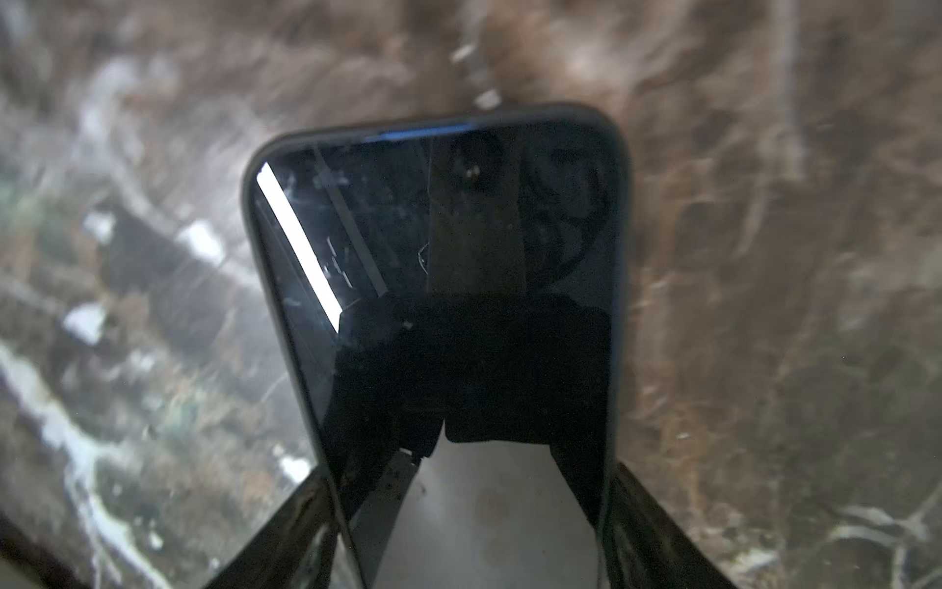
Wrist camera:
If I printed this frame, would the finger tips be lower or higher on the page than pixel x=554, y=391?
Lower
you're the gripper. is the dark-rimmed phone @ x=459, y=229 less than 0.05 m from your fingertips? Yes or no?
No
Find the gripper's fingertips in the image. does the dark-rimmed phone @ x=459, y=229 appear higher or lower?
Higher
